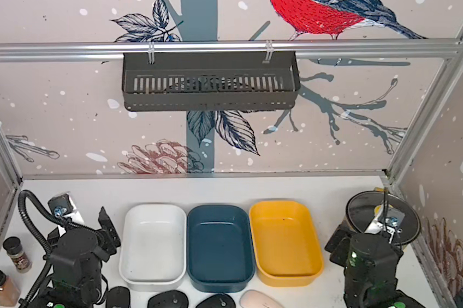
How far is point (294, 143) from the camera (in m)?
1.20
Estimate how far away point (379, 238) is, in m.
0.63
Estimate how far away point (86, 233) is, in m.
0.60
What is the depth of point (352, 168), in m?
1.27
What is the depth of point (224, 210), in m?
1.07
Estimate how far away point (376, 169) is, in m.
1.28
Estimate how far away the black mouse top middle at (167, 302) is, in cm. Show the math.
Endpoints: (146, 302), (188, 302)
Real size: about 9.9 cm
Apparent size = 188 - 146 = 42 px
Focal length: about 400 px
Depth = focal length * real size / apparent size = 400 * 9.9 / 42 = 94.3 cm
